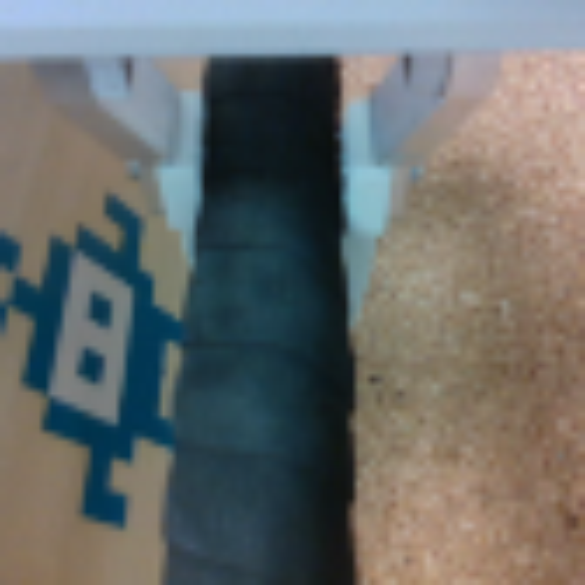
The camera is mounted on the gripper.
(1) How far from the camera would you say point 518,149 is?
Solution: 27.5 cm
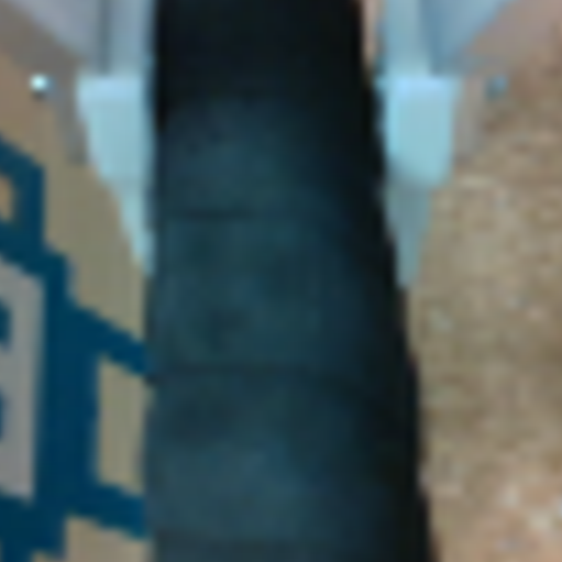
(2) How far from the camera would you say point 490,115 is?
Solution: 29.2 cm
